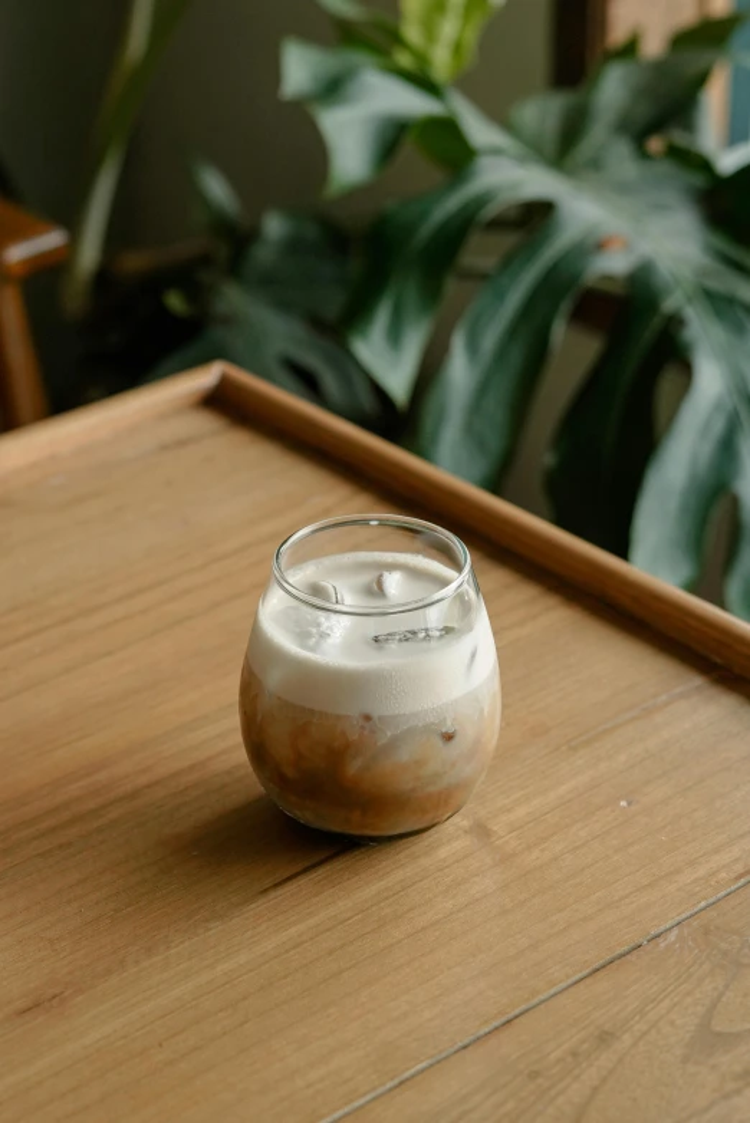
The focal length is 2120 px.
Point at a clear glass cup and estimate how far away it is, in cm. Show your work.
Location: (369, 677)
Endpoints: (367, 837), (375, 516)
Span in the image = √((375 − 367)² + (837 − 516)²) = 321 px
Actual span ≈ 10.1 cm
Distance = focal length × actual span ÷ span in the image = 2120 × 10.1 ÷ 321 = 66.7 cm
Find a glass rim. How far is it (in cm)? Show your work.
Location: (372, 523)
Endpoints: (273, 565), (470, 563)
Span in the image = √((470 − 273)² + (565 − 563)²) = 197 px
Actual span ≈ 6.5 cm
Distance = focal length × actual span ÷ span in the image = 2120 × 6.5 ÷ 197 = 69.9 cm
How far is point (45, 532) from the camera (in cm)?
88.6
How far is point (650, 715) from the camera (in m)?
0.748
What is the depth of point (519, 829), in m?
0.698
